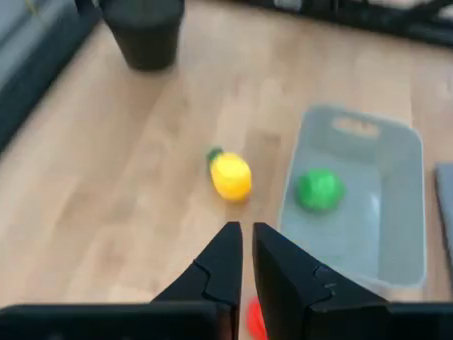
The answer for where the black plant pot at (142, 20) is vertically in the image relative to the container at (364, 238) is up.
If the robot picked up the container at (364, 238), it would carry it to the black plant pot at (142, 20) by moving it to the left in the frame.
